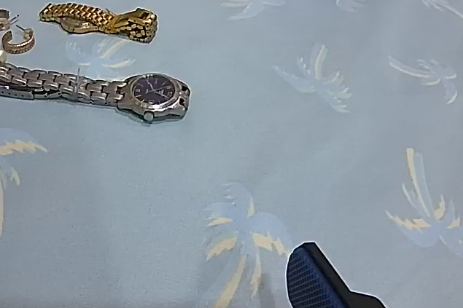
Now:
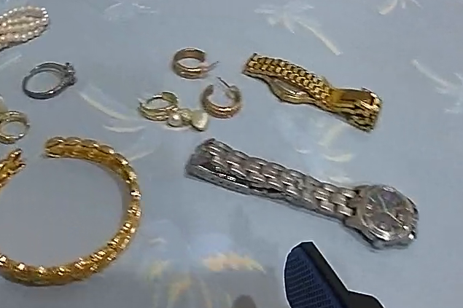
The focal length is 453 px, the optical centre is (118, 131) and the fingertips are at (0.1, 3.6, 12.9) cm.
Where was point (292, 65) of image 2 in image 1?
[79, 5]
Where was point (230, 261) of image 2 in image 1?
[16, 146]
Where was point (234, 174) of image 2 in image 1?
[17, 83]
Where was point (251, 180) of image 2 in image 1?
[32, 86]
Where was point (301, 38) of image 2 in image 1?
out of view
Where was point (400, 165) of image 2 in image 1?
[181, 63]
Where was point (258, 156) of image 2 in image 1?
[38, 69]
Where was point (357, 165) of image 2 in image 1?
[135, 67]
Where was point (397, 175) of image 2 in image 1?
[174, 69]
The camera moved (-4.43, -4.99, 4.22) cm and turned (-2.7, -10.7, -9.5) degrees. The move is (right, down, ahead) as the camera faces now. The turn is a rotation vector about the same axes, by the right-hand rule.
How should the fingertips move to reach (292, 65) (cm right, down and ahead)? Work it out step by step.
In image 1: (79, 5)
Lens distortion: too large to triangulate
Depth by eye ~ 19.6 cm
Right of the camera ~ 8.0 cm
Down from the camera ~ -3.1 cm
Offset = (right, down, depth) - fingertips = (8.0, -3.1, 19.6) - (0.1, 3.6, 12.9) = (7.9, -6.7, 6.7) cm
Would the fingertips close on that exact spot? no
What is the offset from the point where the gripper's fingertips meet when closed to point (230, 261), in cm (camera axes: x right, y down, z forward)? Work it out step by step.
In image 1: (16, 146)
Lens distortion: small
With the camera's turn undone = (16, 146) rotated by (2.7, 10.7, 9.5) degrees = (103, 115)
Disparity in y = 115 - 261 = -146 px
Pixels from centre = 115 - 131 = -16 px
Depth = (focal length * move down - pixels from centre * move ahead) / disparity = (453 * (-4.99) - (-16) * 4.22) / (-146) = (-2260.47 - (-67.52)) / (-146) = -2192.95 / (-146) = 15.0 cm
Right of the camera ~ 3.9 cm
Down from the camera ~ 4.5 cm
Offset = (right, down, depth) - fingertips = (3.9, 4.5, 15.0) - (0.1, 3.6, 12.9) = (3.8, 0.9, 2.1) cm
Would the fingertips close on that exact spot? no
